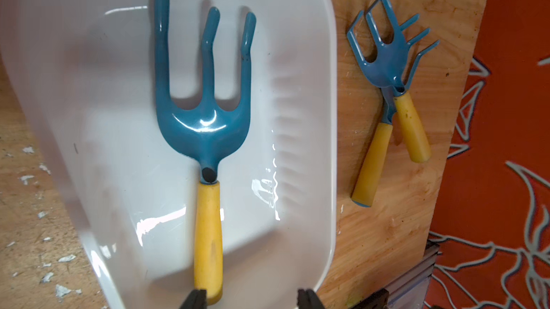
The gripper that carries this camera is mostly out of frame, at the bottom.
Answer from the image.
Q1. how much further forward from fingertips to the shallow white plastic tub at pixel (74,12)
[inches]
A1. Approximately 3.7 in.

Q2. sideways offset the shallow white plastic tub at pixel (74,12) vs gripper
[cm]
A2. Left 9.9 cm.

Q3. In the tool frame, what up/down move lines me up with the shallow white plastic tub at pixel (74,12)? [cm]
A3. Up 10.0 cm.

